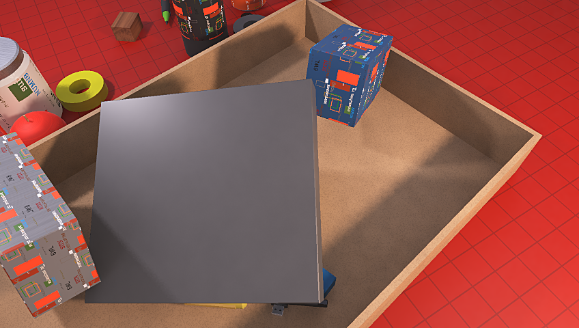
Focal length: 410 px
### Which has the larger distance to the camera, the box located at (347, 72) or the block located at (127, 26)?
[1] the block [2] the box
[1]

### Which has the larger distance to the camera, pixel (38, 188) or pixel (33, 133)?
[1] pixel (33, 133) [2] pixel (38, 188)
[1]

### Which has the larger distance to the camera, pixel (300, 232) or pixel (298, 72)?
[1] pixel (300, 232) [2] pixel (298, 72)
[2]

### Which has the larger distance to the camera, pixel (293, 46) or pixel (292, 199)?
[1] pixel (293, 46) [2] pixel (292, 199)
[1]

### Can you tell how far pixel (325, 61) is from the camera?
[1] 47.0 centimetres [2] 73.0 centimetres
[1]

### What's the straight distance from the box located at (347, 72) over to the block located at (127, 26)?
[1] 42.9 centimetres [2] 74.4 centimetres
[1]

